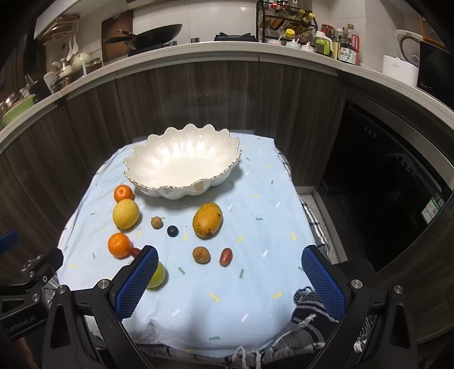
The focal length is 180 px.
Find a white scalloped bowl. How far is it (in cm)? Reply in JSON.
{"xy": [181, 158], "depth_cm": 47.8}
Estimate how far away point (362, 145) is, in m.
0.525
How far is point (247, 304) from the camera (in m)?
0.214
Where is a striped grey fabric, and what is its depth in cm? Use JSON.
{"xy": [309, 315], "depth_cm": 16.1}
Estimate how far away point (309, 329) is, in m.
0.141
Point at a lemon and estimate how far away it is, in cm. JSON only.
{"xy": [126, 213], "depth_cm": 28.7}
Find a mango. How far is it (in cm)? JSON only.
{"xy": [206, 219], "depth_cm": 29.1}
